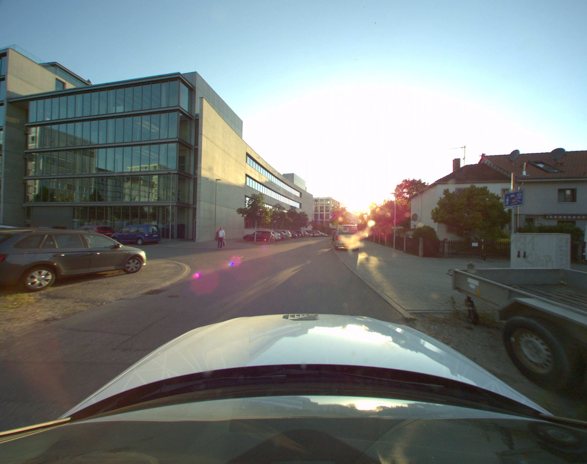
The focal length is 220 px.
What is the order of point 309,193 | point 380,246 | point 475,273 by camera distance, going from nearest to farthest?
point 475,273 → point 380,246 → point 309,193

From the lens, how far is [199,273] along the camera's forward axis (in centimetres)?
812

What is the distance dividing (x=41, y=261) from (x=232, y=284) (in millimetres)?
4505

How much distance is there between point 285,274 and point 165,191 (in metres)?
22.5

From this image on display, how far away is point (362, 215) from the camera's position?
3493 centimetres

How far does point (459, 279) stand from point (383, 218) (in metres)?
32.3

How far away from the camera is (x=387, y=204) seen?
3413cm

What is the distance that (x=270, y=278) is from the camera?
7125mm

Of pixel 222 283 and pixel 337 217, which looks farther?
pixel 337 217

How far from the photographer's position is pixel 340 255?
13388mm

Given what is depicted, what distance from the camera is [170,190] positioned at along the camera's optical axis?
76.4ft

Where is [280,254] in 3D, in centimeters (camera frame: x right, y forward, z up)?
(-110, 1418, -154)

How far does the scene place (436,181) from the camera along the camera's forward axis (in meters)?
19.6

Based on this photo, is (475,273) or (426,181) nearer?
(475,273)

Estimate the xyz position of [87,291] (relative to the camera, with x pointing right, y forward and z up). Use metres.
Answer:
(-5.21, 5.44, -1.50)

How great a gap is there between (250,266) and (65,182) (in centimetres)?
3322

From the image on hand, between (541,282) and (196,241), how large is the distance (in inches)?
948

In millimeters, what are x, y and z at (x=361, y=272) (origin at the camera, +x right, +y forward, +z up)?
(2298, 7946, -1506)

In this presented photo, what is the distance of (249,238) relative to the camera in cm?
2630

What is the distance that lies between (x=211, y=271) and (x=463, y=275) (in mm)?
7855

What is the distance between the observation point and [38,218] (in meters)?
28.5

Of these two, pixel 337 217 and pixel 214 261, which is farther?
pixel 337 217

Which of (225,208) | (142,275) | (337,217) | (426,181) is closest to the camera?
(142,275)
